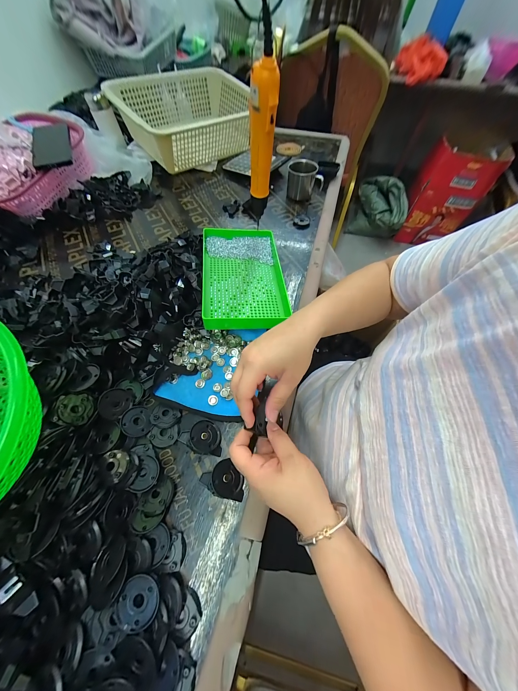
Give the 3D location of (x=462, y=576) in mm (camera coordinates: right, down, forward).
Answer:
(140, 158, 157)

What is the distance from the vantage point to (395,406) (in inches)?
9.37

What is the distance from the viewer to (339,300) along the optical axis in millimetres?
301

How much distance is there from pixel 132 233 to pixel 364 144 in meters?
0.950

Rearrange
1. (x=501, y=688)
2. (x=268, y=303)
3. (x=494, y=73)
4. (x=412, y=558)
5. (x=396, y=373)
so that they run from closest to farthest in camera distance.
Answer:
(x=501, y=688) → (x=412, y=558) → (x=396, y=373) → (x=268, y=303) → (x=494, y=73)

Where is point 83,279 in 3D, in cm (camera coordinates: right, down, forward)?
(-30.3, -11.4, 39.4)

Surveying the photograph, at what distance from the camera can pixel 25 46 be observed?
68.4 centimetres

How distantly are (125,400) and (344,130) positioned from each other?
1185 mm

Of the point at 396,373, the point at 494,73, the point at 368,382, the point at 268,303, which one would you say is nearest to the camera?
the point at 396,373

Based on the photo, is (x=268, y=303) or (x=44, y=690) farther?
(x=268, y=303)

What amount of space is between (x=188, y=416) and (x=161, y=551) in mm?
154

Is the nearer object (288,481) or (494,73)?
(288,481)

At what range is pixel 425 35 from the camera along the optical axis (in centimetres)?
94.4

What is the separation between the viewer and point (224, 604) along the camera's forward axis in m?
0.245

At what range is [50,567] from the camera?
241 mm

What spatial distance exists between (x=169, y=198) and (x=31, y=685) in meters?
0.809

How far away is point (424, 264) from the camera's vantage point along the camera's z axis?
0.277 metres

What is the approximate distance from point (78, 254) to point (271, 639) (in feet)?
3.664

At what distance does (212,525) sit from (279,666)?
0.504 m

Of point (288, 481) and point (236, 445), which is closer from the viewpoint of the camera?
point (288, 481)

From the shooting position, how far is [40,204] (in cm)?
51.7

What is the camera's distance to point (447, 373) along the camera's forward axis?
0.205 meters

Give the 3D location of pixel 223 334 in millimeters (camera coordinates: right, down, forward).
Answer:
(-63, -19, 407)
